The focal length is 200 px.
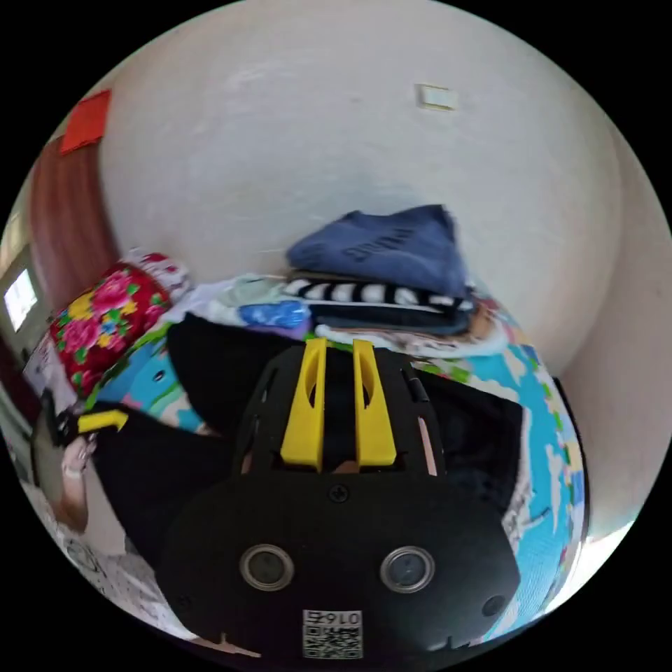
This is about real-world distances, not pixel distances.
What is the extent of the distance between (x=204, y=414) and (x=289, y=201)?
2.926 feet

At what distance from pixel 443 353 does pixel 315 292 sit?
0.394 meters

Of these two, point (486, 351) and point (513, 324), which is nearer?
point (486, 351)

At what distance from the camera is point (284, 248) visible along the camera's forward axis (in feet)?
2.980

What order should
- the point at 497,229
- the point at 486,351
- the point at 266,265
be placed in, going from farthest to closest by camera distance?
the point at 266,265
the point at 497,229
the point at 486,351

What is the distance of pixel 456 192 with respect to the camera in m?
0.568

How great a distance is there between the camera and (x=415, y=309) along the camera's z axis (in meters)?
0.436

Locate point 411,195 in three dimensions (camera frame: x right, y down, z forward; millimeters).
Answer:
(286, -588, 631)

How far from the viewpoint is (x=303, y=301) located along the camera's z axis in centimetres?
57.5

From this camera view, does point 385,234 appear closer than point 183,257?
Yes

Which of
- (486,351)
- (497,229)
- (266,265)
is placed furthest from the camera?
(266,265)

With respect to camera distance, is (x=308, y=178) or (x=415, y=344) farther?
(x=308, y=178)

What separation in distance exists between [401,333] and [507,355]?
0.375m

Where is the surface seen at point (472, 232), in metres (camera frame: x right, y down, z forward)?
(0.570, -0.473, 0.659)

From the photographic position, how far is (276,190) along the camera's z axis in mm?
709

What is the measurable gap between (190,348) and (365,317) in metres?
0.658

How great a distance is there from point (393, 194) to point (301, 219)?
418 millimetres

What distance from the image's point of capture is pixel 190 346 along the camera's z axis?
0.639 m

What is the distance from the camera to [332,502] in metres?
0.043

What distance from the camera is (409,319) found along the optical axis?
0.464 m

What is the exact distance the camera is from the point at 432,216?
0.481 metres

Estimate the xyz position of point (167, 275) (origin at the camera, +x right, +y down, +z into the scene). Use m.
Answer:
(-1.106, -0.431, 0.934)

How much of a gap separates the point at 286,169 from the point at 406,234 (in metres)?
0.614
